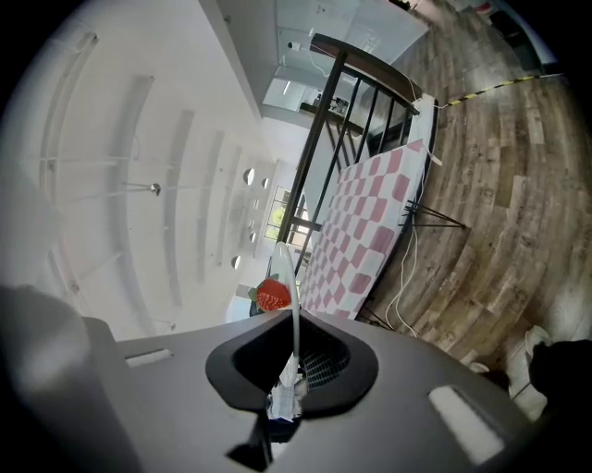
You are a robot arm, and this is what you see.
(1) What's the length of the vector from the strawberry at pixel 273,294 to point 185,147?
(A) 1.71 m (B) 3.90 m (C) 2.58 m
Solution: B
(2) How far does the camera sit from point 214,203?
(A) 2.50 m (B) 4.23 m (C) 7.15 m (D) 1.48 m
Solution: B
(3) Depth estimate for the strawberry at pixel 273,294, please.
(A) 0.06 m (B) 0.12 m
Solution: B
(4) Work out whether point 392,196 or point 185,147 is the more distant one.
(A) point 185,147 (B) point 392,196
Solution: A
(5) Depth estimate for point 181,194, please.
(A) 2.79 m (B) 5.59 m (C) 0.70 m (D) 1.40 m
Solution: A
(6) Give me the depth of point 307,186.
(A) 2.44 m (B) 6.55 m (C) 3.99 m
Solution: A
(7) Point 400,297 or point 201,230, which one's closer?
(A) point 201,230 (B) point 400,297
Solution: B
